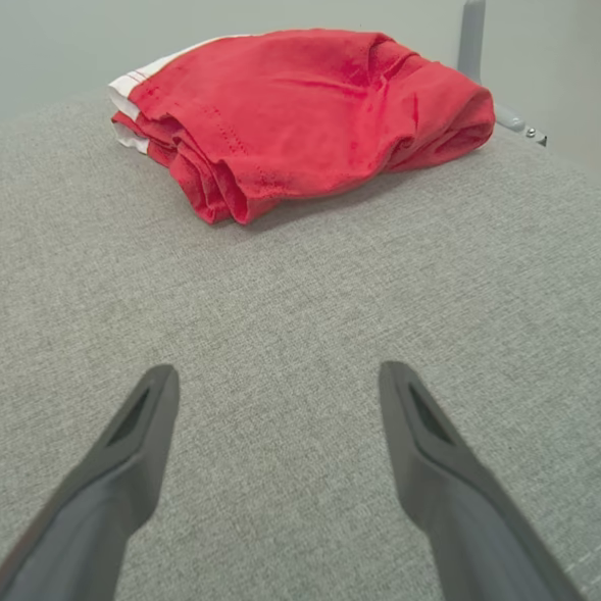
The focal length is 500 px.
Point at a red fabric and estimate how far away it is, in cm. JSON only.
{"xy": [285, 111], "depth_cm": 24.1}
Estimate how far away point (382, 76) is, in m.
0.282
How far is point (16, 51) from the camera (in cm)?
63.2
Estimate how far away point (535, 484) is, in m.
0.158
